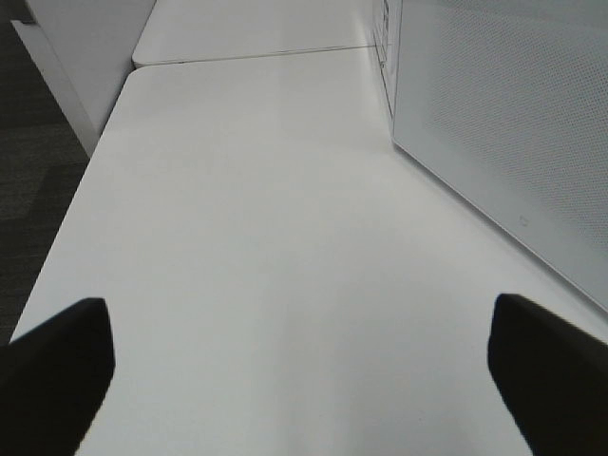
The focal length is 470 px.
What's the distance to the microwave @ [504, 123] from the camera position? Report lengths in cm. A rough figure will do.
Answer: 37 centimetres.
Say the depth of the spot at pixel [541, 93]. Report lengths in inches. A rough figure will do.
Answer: 13 inches.
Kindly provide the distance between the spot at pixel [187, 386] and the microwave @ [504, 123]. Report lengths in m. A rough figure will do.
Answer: 0.32 metres.
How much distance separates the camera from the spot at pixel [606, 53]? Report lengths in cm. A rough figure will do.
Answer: 28 centimetres.
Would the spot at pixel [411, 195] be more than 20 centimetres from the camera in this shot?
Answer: Yes.
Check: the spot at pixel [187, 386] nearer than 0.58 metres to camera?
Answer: Yes.
